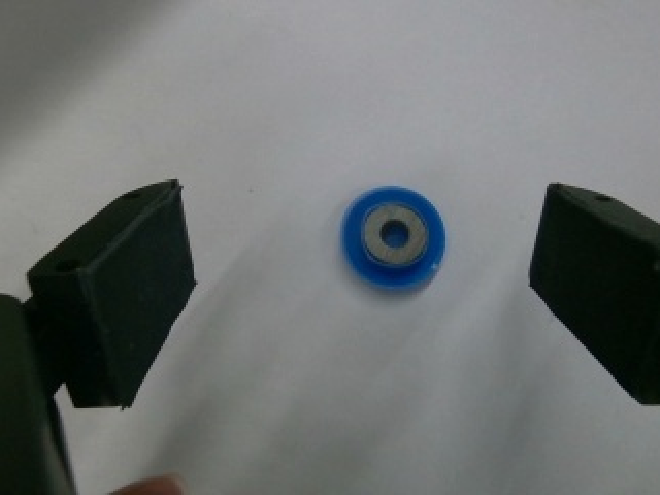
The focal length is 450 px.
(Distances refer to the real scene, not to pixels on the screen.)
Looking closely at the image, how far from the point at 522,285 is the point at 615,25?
10.2cm

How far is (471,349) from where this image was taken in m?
0.123

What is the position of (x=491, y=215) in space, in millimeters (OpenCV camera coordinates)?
(49, -10, 133)

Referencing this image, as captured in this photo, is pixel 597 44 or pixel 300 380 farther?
pixel 597 44

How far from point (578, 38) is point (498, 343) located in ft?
0.360

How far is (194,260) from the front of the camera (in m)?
0.127

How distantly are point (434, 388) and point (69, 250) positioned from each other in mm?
92

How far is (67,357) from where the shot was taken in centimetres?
7.2

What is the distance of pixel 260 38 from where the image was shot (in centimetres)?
14.7

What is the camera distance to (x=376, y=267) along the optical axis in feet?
0.403

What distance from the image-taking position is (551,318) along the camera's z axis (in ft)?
0.413

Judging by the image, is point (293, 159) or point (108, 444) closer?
point (108, 444)

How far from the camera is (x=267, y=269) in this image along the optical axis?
127 mm

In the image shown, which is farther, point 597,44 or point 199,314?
point 597,44

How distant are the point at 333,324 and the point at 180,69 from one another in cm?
9.4

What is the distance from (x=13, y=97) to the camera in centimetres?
13.9

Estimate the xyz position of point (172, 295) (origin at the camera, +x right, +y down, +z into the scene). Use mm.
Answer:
(-33, 10, 93)
